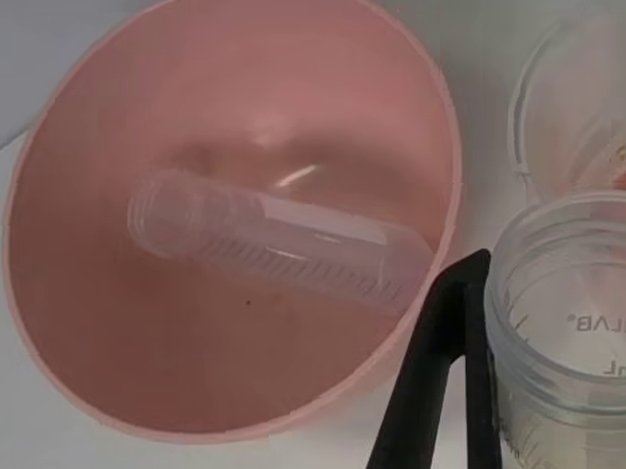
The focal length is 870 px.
Along the viewing direction, how far away is the spot at <416, 103>?
[A] 18.0cm
[B] 28.7cm
B
closer one? the spot at <3, 434> / the spot at <257, 35>
[A] the spot at <3, 434>
[B] the spot at <257, 35>
B
please estimate depth for the spot at <80, 441>
[A] 36.6cm
[B] 56.0cm
A
How far is the spot at <3, 434> located from the spot at <351, 63>?
[A] 74.7cm
[B] 39.8cm
[C] 21.2cm
C
What is the distance between the camera and the spot at <173, 245>?
[A] 5.4cm
[B] 9.9cm
[C] 32.4cm
[D] 17.9cm
C
